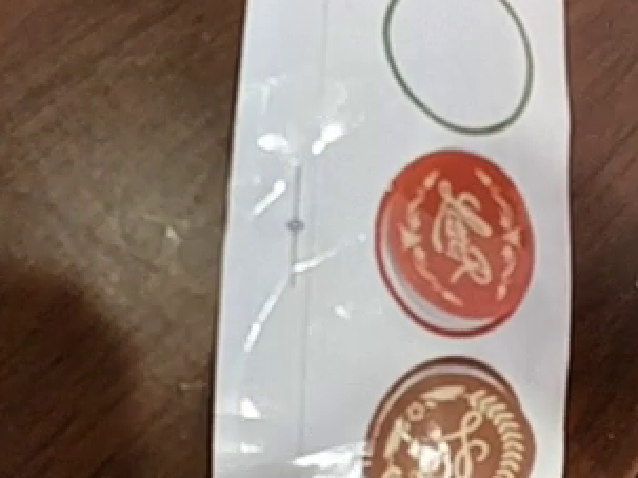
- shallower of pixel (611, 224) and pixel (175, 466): Pixel (175, 466).
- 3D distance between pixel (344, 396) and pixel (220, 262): 0.03 m.
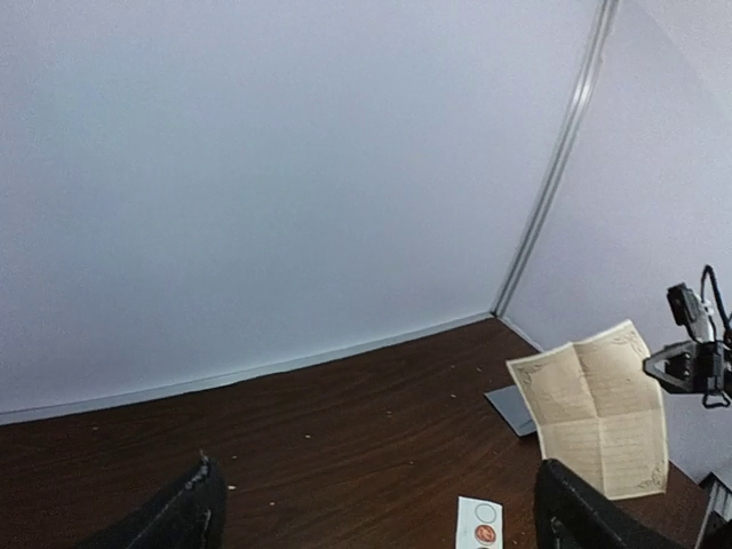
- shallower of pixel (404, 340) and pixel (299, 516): Pixel (299, 516).
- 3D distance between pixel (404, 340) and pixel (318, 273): 0.27 m.
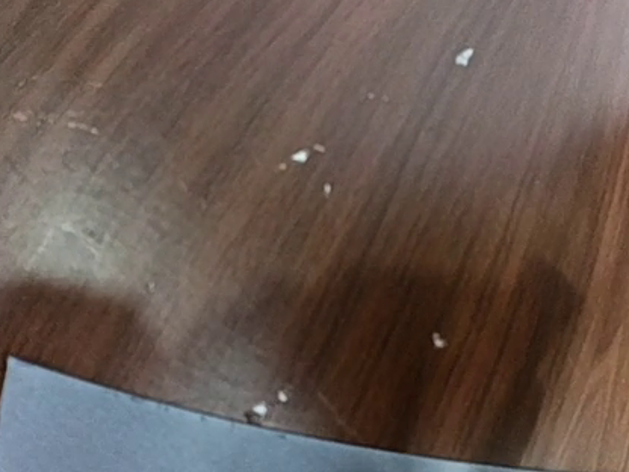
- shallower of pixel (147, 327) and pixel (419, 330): Pixel (147, 327).
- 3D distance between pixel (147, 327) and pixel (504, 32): 0.13 m.
